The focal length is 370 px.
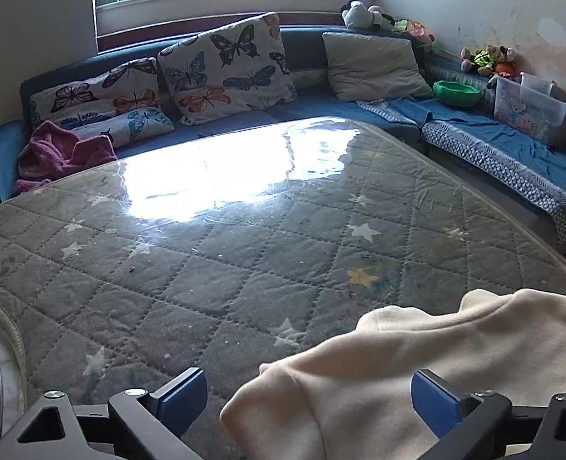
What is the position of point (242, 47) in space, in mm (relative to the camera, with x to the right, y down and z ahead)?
(-200, -874, 1609)

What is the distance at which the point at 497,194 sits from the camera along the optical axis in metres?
1.260

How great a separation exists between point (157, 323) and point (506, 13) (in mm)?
2311

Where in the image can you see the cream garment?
(457, 382)

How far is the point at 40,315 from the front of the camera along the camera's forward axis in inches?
9.53

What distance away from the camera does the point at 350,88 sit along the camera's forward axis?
5.975 feet

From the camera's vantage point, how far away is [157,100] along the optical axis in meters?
1.548

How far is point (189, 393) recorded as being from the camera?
114mm

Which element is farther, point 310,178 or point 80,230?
point 310,178

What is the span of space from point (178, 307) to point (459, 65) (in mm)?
2220

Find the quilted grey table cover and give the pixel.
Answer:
(188, 262)

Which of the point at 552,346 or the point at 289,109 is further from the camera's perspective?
the point at 289,109

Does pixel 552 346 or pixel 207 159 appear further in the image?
pixel 207 159

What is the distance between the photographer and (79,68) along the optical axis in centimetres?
141.6

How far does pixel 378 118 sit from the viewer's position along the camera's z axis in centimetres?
155.9

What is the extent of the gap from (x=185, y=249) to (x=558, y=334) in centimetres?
29.1

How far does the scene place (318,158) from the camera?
44.0 centimetres

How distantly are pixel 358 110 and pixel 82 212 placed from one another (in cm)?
151.4

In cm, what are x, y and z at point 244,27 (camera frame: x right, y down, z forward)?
(-19.7, -97.8, 157.9)
